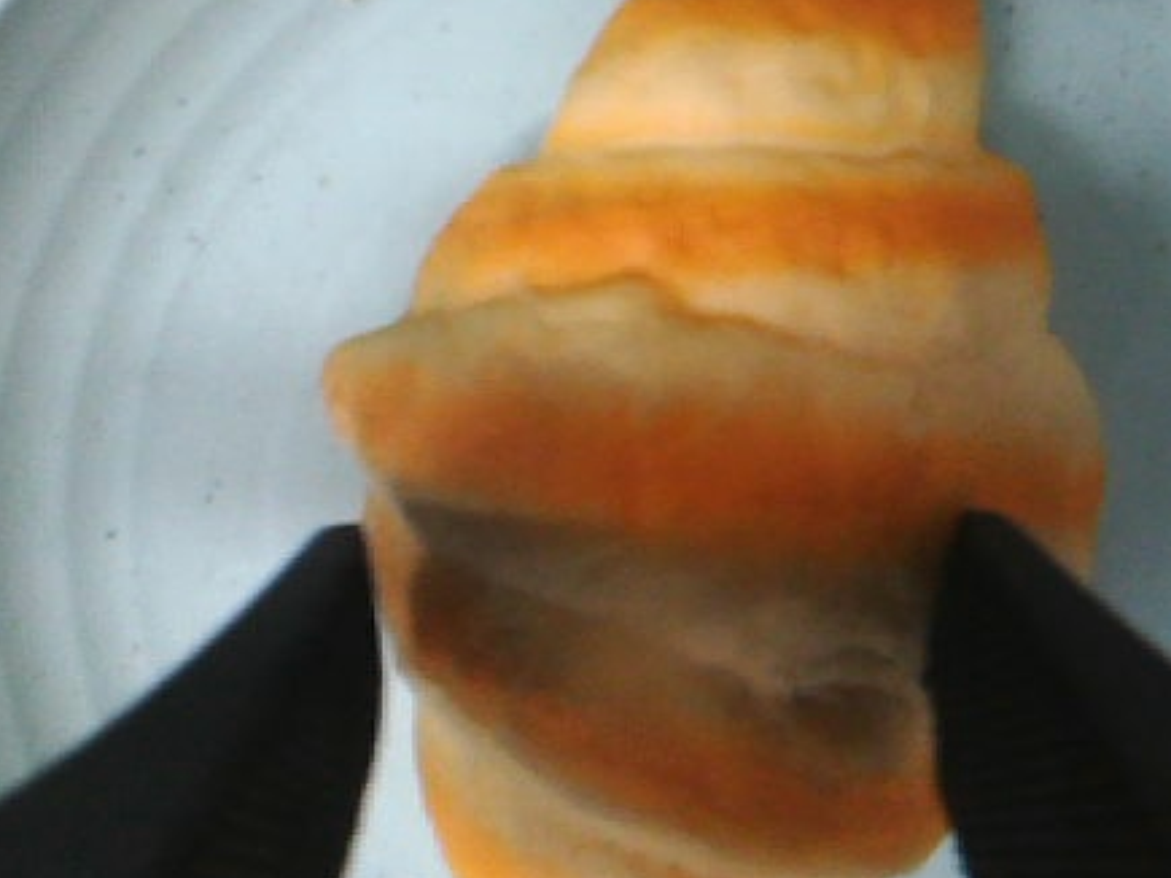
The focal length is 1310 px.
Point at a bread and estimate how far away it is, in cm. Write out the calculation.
Pixel: (712, 362)
Opposite edges: (373, 495), (1045, 328)
Span in the image = √((1045 − 373)² + (495 − 328)²) = 692 px
Real span ≈ 6.9 cm
Depth = focal length × real span ÷ span in the image = 1310 × 6.9 ÷ 692 = 13.1 cm
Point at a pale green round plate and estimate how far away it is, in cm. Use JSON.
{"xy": [179, 165], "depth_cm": 15.6}
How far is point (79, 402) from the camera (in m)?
0.157
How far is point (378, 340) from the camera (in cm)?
13.0
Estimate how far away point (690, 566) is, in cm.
11.8
